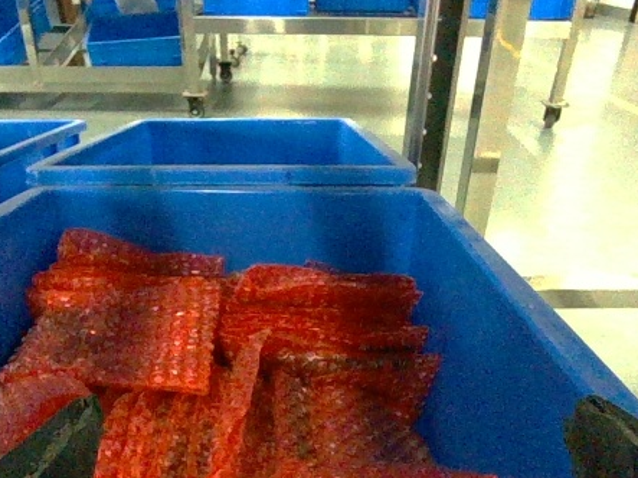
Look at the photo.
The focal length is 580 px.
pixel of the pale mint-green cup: not in this picture
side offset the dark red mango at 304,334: not in frame
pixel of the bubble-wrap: 239,416
